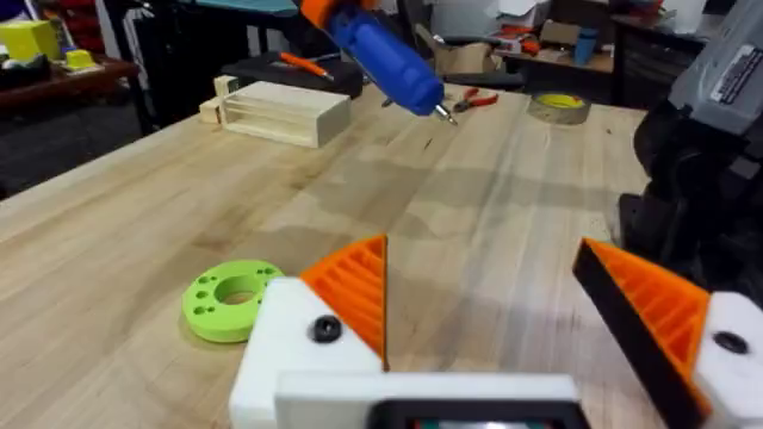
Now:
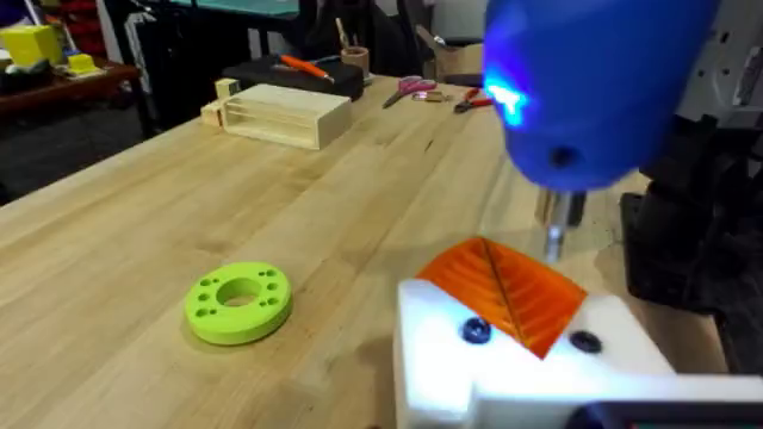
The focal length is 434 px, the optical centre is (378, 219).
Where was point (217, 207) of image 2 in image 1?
[215, 205]
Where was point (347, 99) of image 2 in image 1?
[346, 97]
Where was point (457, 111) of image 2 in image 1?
[456, 110]
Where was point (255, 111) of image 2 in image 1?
[254, 108]
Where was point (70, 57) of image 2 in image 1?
[68, 53]
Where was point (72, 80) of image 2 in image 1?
[69, 76]
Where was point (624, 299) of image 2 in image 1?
hidden
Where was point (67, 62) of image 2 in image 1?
[64, 58]
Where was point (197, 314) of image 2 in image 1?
[195, 311]
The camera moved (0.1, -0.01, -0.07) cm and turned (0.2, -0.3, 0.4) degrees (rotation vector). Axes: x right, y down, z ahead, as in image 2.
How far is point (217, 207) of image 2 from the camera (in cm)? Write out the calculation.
Match in image 1: (215, 205)
Lens distortion: small
Without the rotation = (215, 205) rotated by (-0.2, 0.3, -0.4) degrees = (218, 208)
Parallax in x = 218 - 217 = 1 px, too small to triangulate
Depth ≈ 53.1 cm
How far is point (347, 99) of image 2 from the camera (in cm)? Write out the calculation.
Match in image 1: (346, 97)
Lens distortion: small
Without the rotation = (346, 97) rotated by (-0.2, 0.3, -0.4) degrees = (347, 99)
Parallax in x = 347 - 347 = 0 px, too small to triangulate
Depth ≈ 72.0 cm
